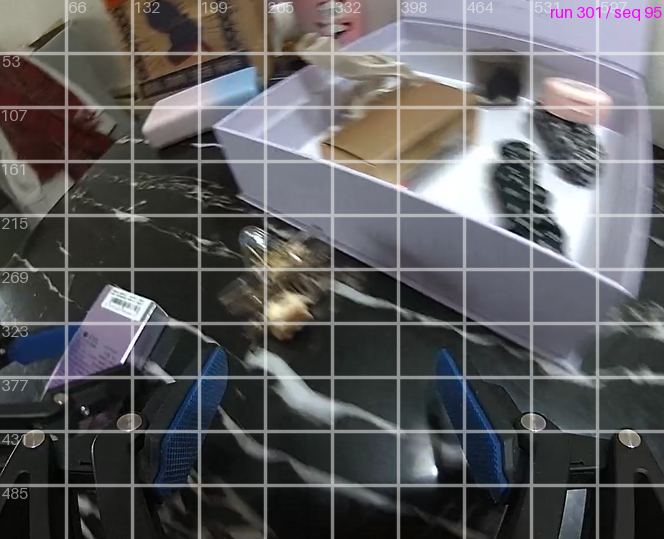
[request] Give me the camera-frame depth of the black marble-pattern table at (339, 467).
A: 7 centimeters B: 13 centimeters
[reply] B
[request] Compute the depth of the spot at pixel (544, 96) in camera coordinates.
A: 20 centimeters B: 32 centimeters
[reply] A
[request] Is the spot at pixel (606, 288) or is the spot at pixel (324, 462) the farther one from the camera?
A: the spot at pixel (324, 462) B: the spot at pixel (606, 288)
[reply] A
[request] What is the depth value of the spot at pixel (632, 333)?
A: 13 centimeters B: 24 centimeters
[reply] A
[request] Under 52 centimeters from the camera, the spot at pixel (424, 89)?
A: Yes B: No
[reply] A
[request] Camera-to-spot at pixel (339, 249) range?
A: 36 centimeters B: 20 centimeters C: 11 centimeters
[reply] B
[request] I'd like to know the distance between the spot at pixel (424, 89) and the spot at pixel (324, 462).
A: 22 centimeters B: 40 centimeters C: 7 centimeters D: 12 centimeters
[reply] A
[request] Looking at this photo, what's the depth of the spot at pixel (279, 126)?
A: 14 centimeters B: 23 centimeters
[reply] B
